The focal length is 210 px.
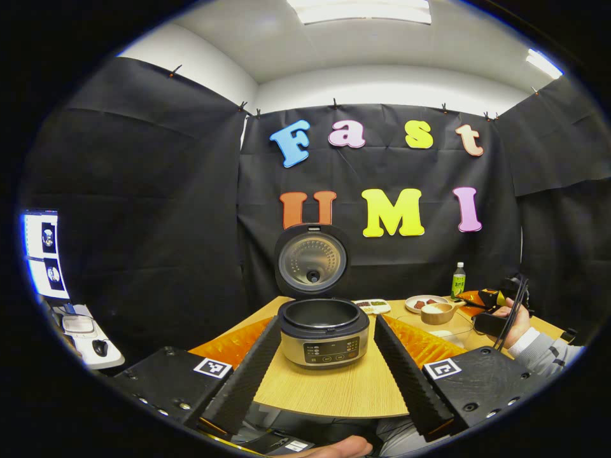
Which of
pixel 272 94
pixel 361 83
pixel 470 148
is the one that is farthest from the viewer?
pixel 272 94

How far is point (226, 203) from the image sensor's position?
1020 millimetres

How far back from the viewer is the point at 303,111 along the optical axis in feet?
3.646

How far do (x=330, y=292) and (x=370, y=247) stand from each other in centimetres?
51.3

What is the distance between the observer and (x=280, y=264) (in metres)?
0.550

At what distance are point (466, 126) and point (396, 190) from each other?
73.3 cm

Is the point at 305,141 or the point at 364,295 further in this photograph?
the point at 305,141

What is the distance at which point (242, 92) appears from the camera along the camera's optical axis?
140.3cm

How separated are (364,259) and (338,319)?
21.13 inches

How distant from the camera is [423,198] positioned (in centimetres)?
91.6

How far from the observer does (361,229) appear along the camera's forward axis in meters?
1.001

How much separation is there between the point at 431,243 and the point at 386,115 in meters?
0.901

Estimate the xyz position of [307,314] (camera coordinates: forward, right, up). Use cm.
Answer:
(51.4, 0.0, -26.6)

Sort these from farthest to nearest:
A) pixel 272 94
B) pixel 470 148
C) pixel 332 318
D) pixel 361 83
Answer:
pixel 272 94 > pixel 361 83 > pixel 470 148 > pixel 332 318

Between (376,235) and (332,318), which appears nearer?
(332,318)

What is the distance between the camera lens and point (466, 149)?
2.681 feet

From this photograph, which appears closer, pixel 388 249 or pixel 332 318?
pixel 332 318

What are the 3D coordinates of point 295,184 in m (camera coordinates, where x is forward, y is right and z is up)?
(1.090, -0.058, 0.279)

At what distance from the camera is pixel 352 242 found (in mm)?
1004

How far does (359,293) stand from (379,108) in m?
1.246

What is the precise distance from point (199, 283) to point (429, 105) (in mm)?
1767

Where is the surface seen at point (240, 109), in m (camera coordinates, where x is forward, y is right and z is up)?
(1.042, -0.451, 0.858)

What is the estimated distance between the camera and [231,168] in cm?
104.5
